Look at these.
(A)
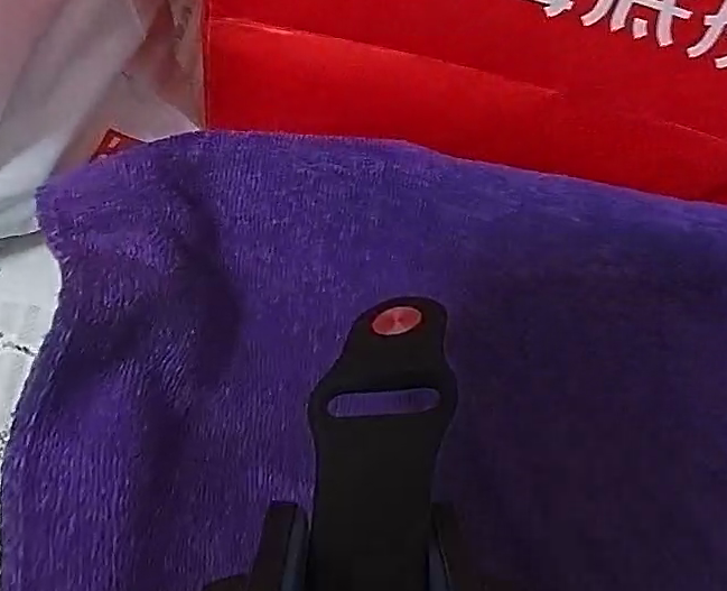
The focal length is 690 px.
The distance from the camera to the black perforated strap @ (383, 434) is 4.6 inches.
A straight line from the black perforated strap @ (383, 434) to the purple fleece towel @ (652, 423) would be 4.4 inches long.
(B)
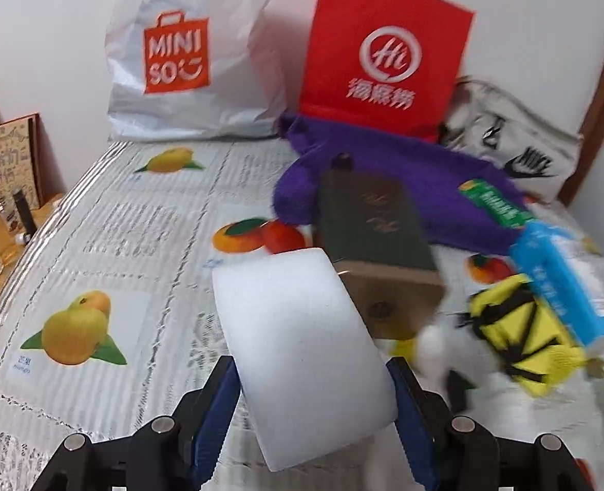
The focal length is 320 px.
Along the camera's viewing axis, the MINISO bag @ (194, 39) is 11.2 inches out.
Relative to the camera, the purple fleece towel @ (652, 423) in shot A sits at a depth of 7.5 inches.
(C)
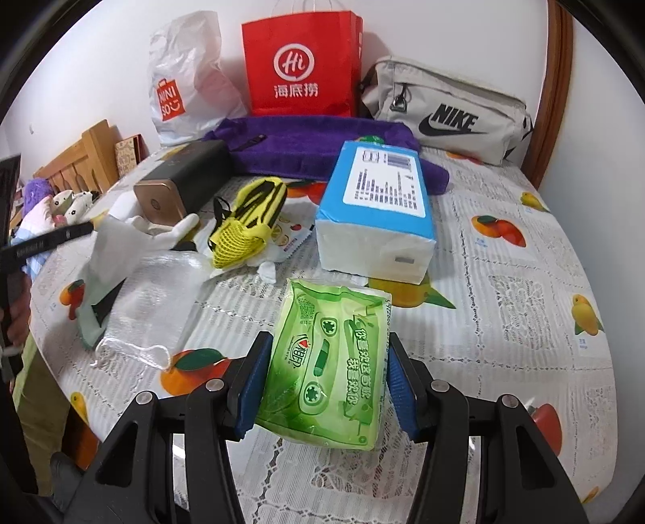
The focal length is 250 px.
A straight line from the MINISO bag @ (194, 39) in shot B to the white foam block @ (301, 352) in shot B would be 13.6 inches long.
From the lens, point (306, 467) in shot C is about 4.4 inches away.
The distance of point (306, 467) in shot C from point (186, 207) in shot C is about 11.0 inches.
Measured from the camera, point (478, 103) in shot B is 17.2 inches away.
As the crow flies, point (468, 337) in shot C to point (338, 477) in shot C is 5.4 inches.
